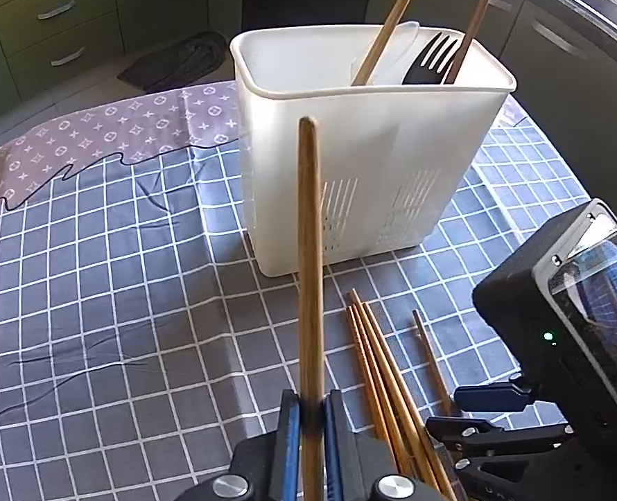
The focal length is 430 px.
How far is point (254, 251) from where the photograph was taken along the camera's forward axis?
28.3 cm

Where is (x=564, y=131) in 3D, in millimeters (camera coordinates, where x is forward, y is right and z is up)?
(751, 528, 263)

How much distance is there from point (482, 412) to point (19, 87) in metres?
1.797

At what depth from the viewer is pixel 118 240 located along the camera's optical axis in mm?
306

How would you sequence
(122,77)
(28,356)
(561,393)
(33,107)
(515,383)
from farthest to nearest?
(122,77), (33,107), (28,356), (515,383), (561,393)

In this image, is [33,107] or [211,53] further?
[211,53]

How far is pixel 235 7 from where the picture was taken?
58.90 inches

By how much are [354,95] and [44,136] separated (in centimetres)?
35.4

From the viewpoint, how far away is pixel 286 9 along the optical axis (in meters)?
1.273

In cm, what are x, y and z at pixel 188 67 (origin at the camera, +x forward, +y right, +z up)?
(162.3, -49.2, 77.5)

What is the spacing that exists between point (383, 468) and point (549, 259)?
8.6 centimetres

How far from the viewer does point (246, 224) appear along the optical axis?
0.982 ft

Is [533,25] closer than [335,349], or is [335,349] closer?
[335,349]

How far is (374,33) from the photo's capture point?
217 millimetres

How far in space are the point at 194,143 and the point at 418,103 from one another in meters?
0.233

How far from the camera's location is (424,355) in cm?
27.6

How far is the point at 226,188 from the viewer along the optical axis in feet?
1.118

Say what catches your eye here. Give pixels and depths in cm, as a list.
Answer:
- black fork [435,58]: 23.8 cm
- grey checked tablecloth [105,297]: 27.8 cm
- white slotted plastic utensil holder [369,193]: 24.3 cm
